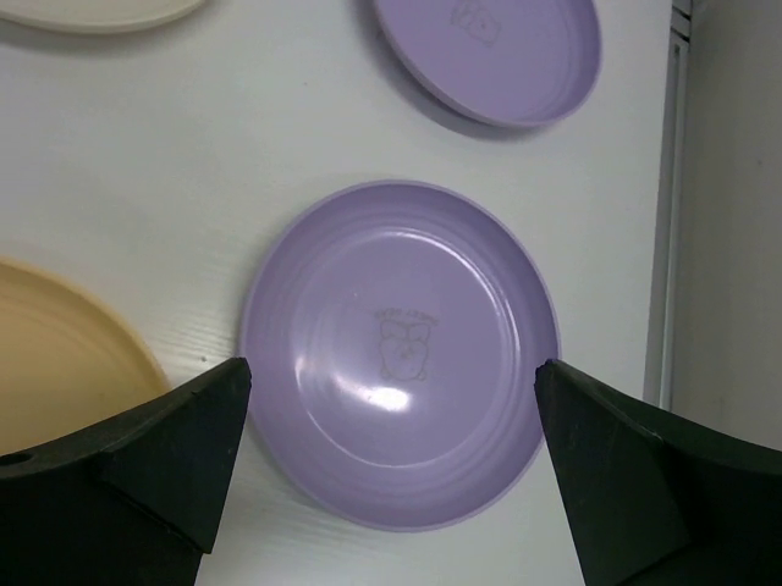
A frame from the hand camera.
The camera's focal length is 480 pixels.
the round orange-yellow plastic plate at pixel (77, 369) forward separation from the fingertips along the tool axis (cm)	4.2
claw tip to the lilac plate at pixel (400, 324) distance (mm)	145
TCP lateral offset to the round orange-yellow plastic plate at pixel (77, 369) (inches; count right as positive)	-5.8
